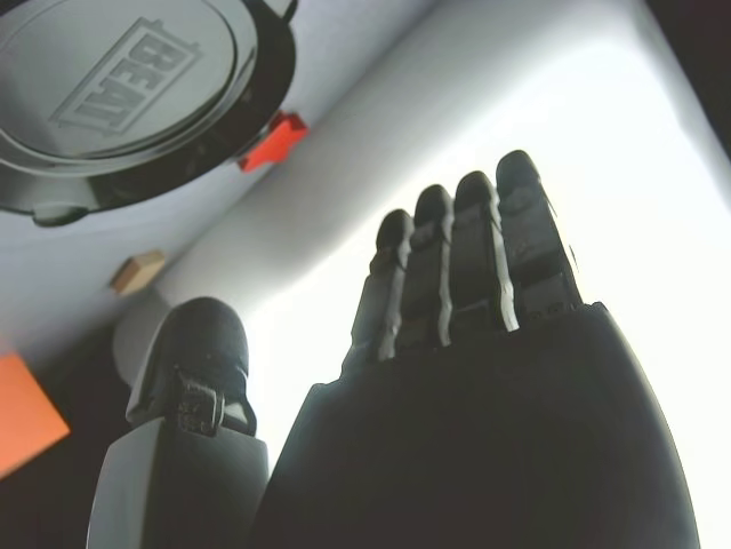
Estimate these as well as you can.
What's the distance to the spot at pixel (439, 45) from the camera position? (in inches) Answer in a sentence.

The spot at pixel (439, 45) lies at roughly 11.6 inches from the camera.

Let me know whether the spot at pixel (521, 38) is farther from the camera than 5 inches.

Yes

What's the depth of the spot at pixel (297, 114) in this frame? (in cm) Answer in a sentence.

In camera coordinates, the spot at pixel (297, 114) has a depth of 29.9 centimetres.

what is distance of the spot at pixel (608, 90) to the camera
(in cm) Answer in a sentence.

The camera sees the spot at pixel (608, 90) at a depth of 28.6 centimetres.

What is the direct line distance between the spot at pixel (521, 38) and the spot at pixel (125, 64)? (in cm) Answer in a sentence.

The actual distance between the spot at pixel (521, 38) and the spot at pixel (125, 64) is close to 26.2 centimetres.

